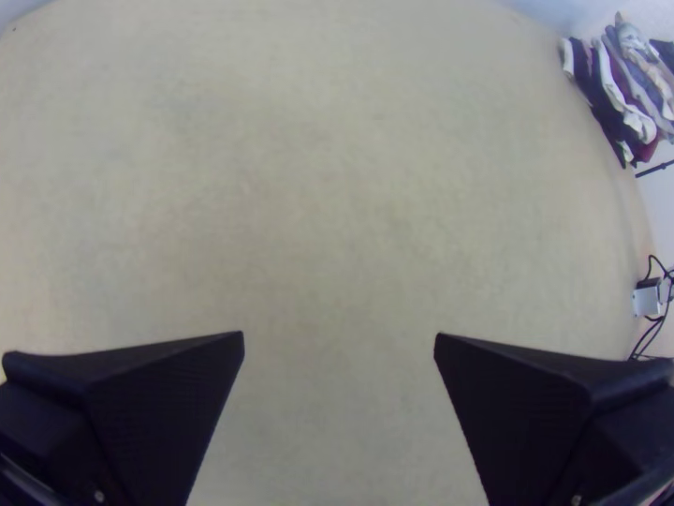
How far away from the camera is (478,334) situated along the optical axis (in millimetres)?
276

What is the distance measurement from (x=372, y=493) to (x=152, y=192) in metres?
0.296

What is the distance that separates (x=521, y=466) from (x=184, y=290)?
0.696ft

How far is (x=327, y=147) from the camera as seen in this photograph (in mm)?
261

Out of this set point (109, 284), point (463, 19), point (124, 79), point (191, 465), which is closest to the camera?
point (191, 465)

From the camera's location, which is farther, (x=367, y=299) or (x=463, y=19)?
(x=463, y=19)

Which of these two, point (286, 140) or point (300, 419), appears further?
point (286, 140)

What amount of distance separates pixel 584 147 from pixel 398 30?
0.404 metres

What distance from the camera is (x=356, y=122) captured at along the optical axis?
0.276m

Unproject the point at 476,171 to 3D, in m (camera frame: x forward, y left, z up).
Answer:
(0.315, -0.148, 0.087)

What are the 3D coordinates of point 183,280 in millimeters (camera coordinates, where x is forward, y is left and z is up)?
(205, 106, -19)

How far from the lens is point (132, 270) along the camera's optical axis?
0.194m

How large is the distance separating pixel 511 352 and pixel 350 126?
248 mm

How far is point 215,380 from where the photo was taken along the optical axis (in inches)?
3.36

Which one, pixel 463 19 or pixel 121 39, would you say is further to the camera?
pixel 463 19

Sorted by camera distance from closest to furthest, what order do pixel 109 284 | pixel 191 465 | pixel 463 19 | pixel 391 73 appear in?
pixel 191 465, pixel 109 284, pixel 391 73, pixel 463 19

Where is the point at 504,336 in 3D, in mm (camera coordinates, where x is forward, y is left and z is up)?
(286, -168, -83)

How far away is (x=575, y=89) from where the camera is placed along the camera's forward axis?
0.503 meters

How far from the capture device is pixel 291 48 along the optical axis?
27.3 cm

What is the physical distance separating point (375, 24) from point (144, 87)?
10.68 inches

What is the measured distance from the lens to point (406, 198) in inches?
10.88

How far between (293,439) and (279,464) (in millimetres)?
24

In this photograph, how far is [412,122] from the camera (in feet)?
0.981
